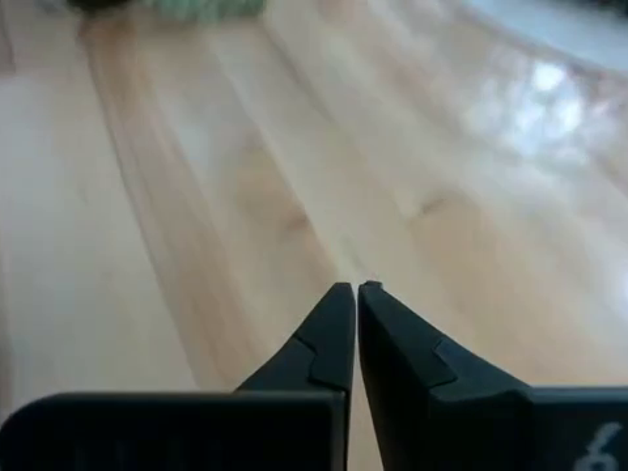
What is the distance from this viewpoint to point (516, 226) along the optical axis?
218 mm

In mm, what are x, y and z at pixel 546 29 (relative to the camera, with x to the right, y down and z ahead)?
(177, -157, 319)

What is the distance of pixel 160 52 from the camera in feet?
0.92

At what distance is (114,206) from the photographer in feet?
0.69

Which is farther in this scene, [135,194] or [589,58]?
[589,58]

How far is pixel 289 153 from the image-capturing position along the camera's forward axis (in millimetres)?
237

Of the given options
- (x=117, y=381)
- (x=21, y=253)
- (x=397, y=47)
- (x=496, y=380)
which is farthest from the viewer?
(x=397, y=47)

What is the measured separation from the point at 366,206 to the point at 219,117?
103 mm

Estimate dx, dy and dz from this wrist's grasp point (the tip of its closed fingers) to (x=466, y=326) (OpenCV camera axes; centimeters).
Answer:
(5.4, 2.1, 7.7)

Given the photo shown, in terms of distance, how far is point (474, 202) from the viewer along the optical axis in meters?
0.23

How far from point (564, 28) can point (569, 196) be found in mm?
174

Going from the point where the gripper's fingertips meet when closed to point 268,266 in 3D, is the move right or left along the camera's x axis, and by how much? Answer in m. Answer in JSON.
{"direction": "left", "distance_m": 0.034}

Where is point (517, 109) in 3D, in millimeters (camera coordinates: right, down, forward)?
(131, -81, 269)

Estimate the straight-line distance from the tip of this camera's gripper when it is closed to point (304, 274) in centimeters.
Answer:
8.9

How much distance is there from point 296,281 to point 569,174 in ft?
0.56

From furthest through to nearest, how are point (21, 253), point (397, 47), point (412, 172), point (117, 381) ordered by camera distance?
point (397, 47) → point (412, 172) → point (21, 253) → point (117, 381)

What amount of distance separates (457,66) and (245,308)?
224mm

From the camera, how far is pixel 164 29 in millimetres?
297

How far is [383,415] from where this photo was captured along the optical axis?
8.1cm

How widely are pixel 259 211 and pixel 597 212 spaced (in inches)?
7.12

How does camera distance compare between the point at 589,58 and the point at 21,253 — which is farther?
the point at 589,58

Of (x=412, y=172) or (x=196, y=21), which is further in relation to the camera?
(x=196, y=21)

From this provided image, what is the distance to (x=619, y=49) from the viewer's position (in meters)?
0.31

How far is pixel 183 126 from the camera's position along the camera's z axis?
9.63 inches

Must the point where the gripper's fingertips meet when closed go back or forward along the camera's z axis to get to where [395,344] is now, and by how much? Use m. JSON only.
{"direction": "back", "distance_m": 0.037}

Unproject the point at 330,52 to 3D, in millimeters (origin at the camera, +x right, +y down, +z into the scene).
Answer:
(11, -125, 292)

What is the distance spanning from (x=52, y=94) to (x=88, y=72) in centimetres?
2.6
